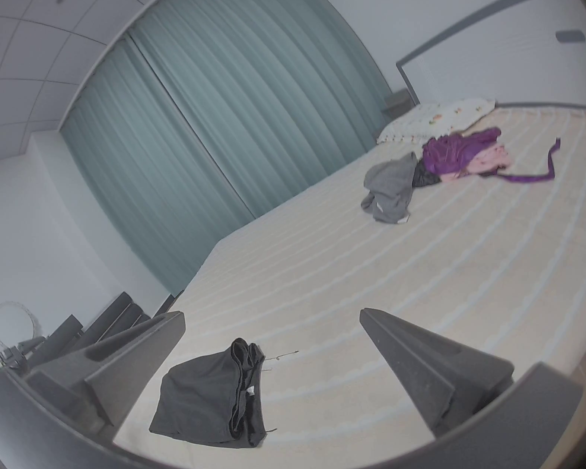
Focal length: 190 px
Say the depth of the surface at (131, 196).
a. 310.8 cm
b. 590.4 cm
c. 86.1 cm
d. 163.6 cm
d.
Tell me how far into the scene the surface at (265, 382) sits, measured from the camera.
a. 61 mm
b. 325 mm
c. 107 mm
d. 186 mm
b.
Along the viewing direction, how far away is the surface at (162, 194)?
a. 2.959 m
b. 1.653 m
b.
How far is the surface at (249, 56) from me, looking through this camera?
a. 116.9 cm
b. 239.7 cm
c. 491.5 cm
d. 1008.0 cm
a.
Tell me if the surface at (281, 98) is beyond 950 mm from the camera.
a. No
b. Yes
b.
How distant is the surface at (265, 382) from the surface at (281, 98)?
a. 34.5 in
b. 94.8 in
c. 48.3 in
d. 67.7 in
d.
